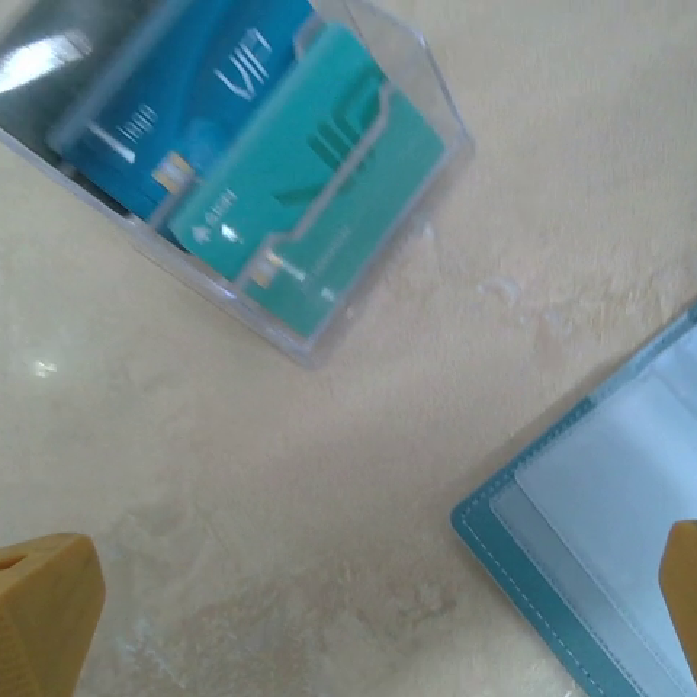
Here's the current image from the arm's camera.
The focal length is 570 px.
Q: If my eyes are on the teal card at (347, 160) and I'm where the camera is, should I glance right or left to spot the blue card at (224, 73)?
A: left
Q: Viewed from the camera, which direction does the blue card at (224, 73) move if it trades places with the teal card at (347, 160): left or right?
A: right
